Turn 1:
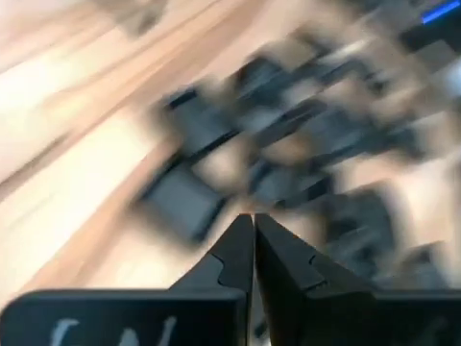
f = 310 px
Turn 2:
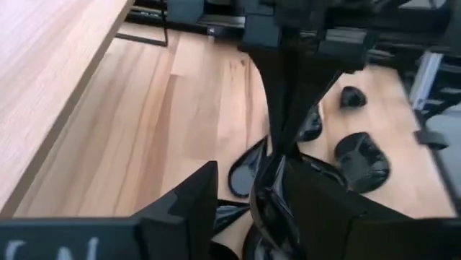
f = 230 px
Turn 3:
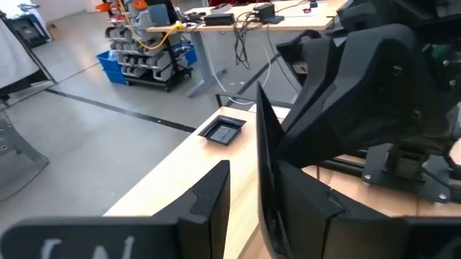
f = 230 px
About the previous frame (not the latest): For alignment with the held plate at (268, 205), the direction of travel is right.
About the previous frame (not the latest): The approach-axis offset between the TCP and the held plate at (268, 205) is 2.1 centimetres.
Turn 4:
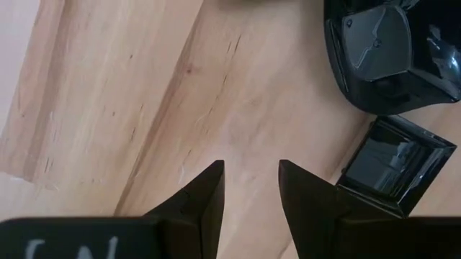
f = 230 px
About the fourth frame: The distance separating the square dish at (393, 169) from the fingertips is 12.3 centimetres.
